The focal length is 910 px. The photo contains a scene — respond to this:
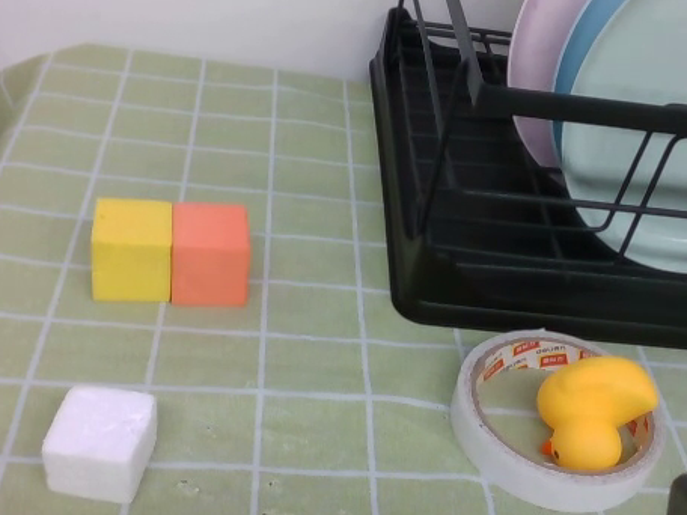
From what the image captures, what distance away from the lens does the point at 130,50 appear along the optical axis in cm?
68.0

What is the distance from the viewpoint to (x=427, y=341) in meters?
0.464

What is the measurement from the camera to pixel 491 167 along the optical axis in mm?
593

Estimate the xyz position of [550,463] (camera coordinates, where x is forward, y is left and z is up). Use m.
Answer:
(0.405, -0.094, -0.093)

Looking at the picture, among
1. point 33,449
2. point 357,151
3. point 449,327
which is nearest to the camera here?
point 33,449

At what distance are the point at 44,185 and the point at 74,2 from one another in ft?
0.755

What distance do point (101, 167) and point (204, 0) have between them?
211 mm

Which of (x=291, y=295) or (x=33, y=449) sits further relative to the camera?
(x=291, y=295)

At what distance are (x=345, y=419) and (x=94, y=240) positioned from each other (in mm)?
146

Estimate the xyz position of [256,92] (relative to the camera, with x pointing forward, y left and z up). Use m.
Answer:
(0.659, 0.061, 0.117)

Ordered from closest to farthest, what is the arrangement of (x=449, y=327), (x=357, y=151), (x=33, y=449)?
(x=33, y=449)
(x=449, y=327)
(x=357, y=151)

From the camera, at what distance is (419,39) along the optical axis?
702mm

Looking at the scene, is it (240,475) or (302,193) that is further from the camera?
(302,193)

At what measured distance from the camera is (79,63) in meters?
0.652

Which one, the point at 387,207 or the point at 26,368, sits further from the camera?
the point at 387,207

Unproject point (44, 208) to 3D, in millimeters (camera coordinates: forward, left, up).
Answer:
(511, 163, 26)

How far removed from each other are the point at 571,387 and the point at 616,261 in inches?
4.77

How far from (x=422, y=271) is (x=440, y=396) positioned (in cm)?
6.9

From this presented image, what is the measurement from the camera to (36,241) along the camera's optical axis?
0.487 metres

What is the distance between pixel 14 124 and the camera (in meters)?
0.578

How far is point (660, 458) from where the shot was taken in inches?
16.50

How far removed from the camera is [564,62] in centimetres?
48.3

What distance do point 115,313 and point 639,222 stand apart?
0.274 metres
